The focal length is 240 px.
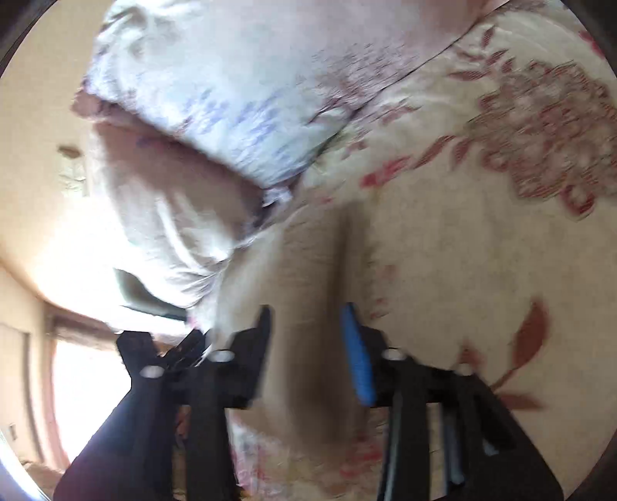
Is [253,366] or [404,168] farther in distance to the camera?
[404,168]

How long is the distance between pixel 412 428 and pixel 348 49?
0.807 ft

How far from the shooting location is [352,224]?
7.33 inches

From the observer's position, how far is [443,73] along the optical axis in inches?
5.20

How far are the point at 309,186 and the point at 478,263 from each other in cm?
19.4

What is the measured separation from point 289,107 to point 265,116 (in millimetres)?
27

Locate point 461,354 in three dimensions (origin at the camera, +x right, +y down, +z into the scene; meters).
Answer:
(0.085, 0.057, 0.103)

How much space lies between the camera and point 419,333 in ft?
0.421

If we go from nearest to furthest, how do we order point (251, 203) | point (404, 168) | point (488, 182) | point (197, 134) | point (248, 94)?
point (488, 182)
point (404, 168)
point (248, 94)
point (197, 134)
point (251, 203)

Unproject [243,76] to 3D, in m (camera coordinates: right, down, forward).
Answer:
(-0.062, -0.168, 0.175)

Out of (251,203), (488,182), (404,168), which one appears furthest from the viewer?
(251,203)

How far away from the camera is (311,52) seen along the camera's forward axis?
0.152 metres

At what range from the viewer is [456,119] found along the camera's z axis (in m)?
0.126

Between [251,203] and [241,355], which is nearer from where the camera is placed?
[241,355]

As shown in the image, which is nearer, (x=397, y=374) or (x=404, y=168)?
(x=397, y=374)

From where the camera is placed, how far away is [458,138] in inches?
4.90

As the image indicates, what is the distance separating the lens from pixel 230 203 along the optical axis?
1.051ft

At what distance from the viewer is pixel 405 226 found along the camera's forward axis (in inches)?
6.01

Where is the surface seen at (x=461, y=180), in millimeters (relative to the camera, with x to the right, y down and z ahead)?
(97, -45, 122)

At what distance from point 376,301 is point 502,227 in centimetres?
9.5

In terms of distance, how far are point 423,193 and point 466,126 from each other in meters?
0.060

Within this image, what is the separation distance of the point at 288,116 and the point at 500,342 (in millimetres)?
256

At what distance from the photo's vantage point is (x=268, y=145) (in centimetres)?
25.2
